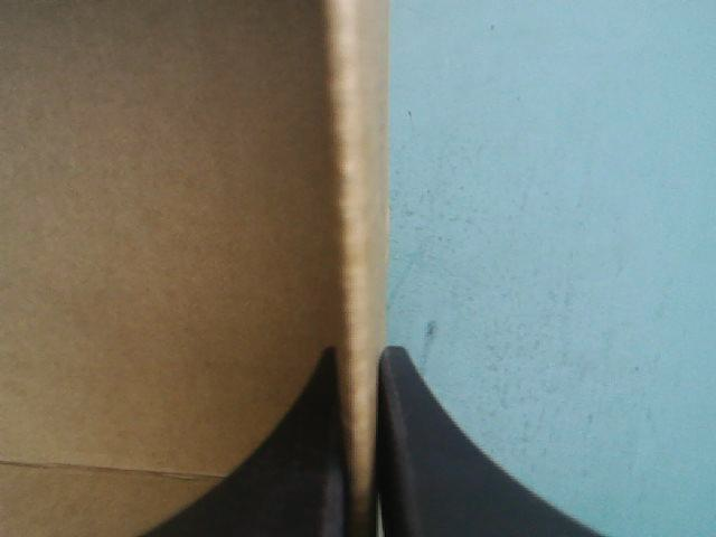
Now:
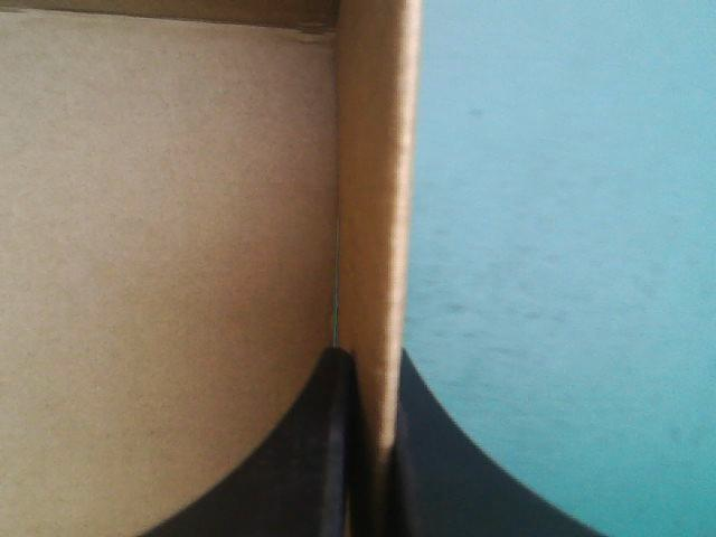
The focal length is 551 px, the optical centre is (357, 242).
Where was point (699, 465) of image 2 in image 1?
[577, 319]
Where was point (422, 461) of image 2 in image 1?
on the gripper
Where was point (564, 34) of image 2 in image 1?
[474, 77]
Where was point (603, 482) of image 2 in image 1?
[513, 322]
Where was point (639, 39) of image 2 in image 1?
[516, 79]
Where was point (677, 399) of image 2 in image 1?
[557, 275]
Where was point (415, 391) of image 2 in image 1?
on the gripper
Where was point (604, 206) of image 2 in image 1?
[502, 163]
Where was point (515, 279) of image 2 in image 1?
[453, 199]
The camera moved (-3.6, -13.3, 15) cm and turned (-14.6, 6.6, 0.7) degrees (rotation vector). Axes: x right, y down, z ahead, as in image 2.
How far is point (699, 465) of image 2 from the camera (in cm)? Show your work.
Match in image 1: (577, 319)
Lens distortion: small
With the camera's turn undone = (577, 319) rotated by (14.6, -6.6, -0.7) degrees = (506, 175)
Shift in y = 175 - 465 = -290 px
Pixels from centre = 175 - 242 = -67 px
Depth = (focal length * move down - pixels from centre * move ahead) / shift = (551 * (-13.3) - (-67) * 15) / (-290) = (-7328.3 - (-1005)) / (-290) = -6323.3 / (-290) = 21.8 cm
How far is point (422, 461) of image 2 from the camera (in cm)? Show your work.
Match in image 1: it moves with the camera, so can't triangulate
Depth ~ 7.7 cm
